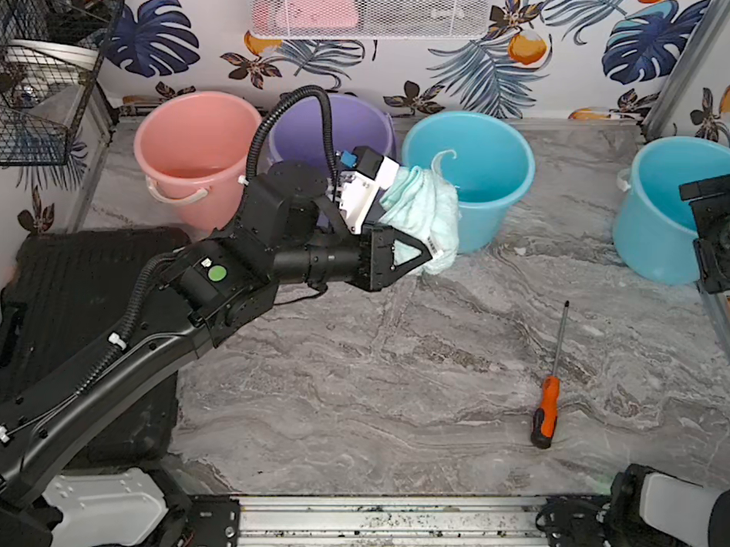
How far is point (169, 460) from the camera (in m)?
0.82
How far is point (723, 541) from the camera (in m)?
0.46
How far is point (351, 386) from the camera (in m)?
0.89
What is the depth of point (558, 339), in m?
0.94
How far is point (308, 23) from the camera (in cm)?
91.9
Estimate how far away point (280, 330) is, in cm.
94.3
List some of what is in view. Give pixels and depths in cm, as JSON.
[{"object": "black wire basket", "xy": [15, 82], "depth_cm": 85.0}, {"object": "orange handled screwdriver", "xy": [543, 431], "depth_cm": 81.9}, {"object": "black ribbed case", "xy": [61, 293], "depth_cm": 89.6}]
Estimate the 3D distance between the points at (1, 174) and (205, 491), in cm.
59.6
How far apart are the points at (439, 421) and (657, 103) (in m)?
0.81
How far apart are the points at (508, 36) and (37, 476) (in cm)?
100.8
